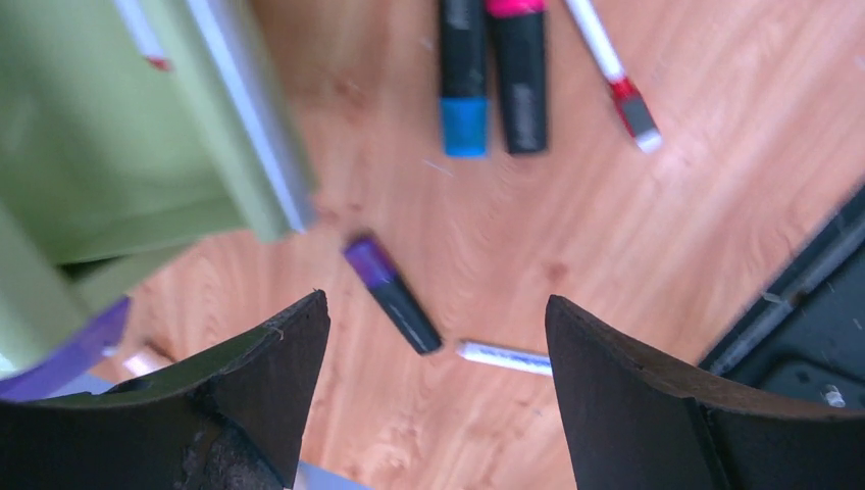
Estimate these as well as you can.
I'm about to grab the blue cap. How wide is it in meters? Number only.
0.025

